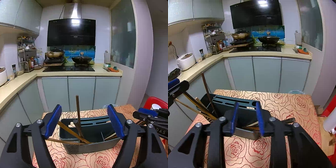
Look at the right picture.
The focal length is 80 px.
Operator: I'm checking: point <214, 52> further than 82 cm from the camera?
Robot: yes
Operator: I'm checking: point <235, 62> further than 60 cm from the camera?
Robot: yes
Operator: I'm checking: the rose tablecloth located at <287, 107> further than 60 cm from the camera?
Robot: no
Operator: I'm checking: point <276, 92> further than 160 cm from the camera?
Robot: no
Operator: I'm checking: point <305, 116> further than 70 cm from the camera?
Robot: no
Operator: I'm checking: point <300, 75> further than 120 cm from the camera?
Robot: no
